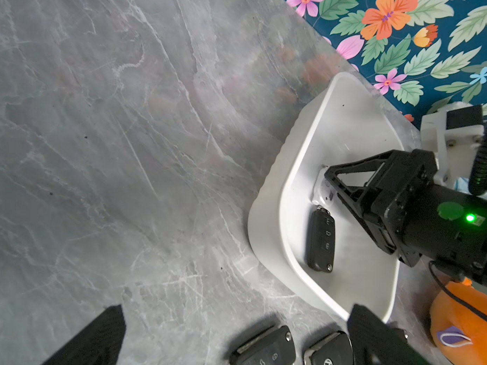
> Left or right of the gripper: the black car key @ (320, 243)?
right
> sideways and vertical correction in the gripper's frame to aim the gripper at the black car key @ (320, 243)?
right 0.088 m; down 0.083 m
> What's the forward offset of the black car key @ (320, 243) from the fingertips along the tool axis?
0.141 m
